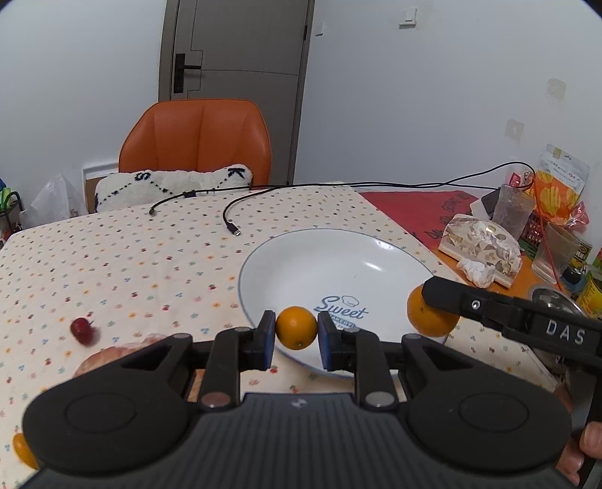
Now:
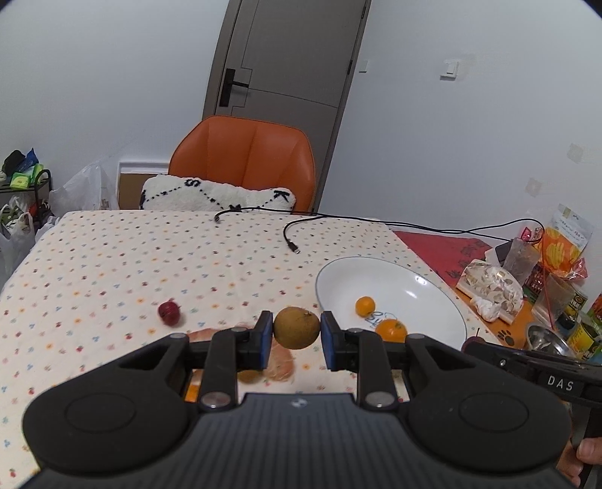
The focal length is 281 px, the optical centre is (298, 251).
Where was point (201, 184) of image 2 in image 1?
[152, 176]
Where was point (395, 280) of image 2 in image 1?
[355, 251]
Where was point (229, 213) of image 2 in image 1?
[167, 202]
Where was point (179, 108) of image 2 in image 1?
[133, 103]
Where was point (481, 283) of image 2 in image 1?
[468, 242]
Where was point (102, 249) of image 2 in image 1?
[36, 267]
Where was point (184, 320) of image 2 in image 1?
[98, 336]
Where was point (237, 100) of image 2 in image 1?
[192, 84]
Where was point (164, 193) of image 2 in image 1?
[115, 192]
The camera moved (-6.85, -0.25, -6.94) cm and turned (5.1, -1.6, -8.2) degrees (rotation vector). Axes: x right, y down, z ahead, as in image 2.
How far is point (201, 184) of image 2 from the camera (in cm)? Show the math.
Match in image 1: (152, 176)
Lens distortion: too large to triangulate
Depth by eye ~ 77.1 cm
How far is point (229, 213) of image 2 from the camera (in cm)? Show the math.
Match in image 1: (167, 202)
Lens distortion: too large to triangulate
Depth by eye ~ 52.8 cm
